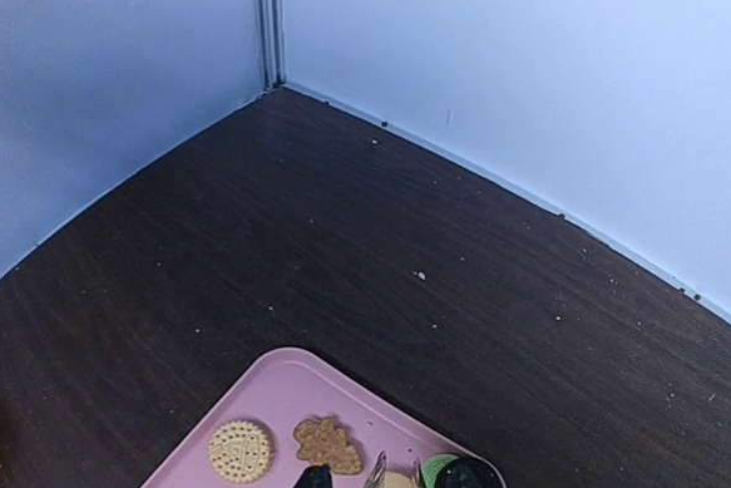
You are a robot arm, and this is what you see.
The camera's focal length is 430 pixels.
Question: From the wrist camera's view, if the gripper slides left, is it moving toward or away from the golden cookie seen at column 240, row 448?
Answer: toward

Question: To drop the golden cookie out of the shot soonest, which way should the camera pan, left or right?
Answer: right

